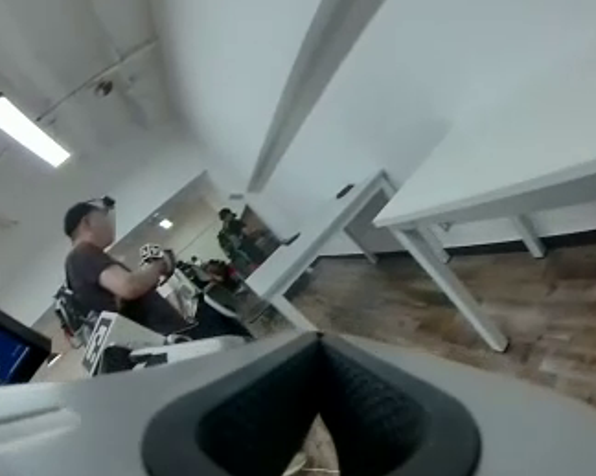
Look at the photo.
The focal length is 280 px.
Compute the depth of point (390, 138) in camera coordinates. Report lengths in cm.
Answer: 131 centimeters
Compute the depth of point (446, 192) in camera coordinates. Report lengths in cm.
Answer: 58 centimeters
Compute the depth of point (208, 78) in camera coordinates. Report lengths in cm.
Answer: 203 centimeters
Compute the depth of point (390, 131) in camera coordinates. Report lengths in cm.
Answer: 127 centimeters
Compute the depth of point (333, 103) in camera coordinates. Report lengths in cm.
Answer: 143 centimeters
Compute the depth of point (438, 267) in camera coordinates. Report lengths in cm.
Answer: 83 centimeters
